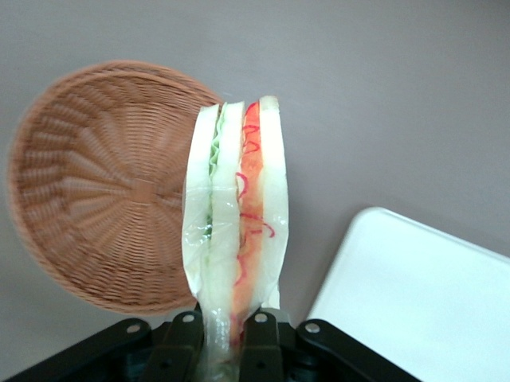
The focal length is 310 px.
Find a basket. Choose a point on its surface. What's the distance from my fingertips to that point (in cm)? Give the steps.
Where the fingertips would meet: pixel (234, 294), depth ≈ 16.3 cm
Basket: pixel (100, 153), depth ≈ 38.4 cm
Ahead = object depth - fingertip depth = 38.4 - 16.3 = 22.1 cm
Right of the fingertips ≈ -18.4 cm
Down from the fingertips ≈ -10.5 cm
Straight-line distance = √(ahead² + right² + down²) = √(22.1² + (-18.4)² + (-10.5)²) = 30.6 cm
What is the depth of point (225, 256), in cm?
13.2
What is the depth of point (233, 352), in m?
0.12
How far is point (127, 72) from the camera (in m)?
0.33
